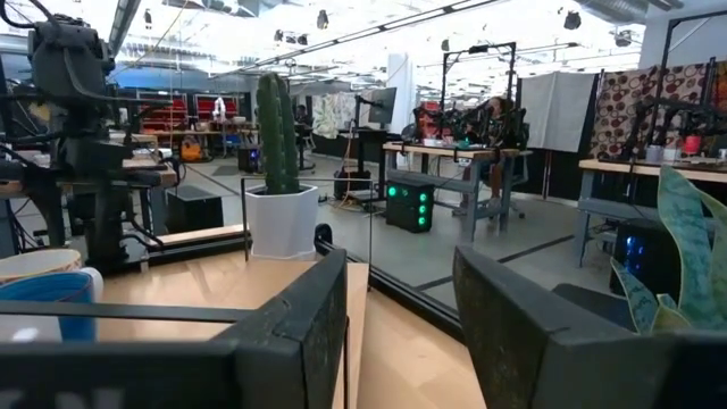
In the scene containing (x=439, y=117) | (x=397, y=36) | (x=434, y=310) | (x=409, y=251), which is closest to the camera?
(x=434, y=310)

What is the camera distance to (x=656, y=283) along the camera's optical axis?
2.22 meters

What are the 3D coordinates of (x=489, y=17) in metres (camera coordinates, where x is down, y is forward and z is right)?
(-2.324, 4.599, 1.596)

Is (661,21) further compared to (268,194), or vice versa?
(661,21)

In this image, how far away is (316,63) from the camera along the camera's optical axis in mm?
5173

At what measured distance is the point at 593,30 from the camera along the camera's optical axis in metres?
4.44

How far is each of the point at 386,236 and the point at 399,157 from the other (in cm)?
92.2

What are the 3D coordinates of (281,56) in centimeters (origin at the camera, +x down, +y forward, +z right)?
(-200.7, 504.2, -111.7)

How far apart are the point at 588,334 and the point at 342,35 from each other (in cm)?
551.2

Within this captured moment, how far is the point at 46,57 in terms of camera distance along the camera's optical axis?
43.4 cm

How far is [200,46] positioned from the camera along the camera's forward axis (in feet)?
15.65

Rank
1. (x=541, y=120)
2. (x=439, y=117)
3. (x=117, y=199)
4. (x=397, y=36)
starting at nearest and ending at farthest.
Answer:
(x=117, y=199) → (x=439, y=117) → (x=541, y=120) → (x=397, y=36)

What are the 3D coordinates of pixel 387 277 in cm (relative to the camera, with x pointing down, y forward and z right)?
(12.8, 62.6, 4.3)

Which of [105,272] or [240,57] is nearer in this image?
[105,272]

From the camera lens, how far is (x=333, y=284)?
8.2cm

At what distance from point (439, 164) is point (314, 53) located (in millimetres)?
2715

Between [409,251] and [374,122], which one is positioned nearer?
[409,251]

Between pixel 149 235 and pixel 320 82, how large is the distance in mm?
4870

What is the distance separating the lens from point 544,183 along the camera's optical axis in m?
4.50

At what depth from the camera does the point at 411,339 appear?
1.536 ft

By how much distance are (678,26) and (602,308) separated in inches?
144.15

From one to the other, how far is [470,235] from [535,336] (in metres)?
3.42

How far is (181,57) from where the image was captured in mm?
4750
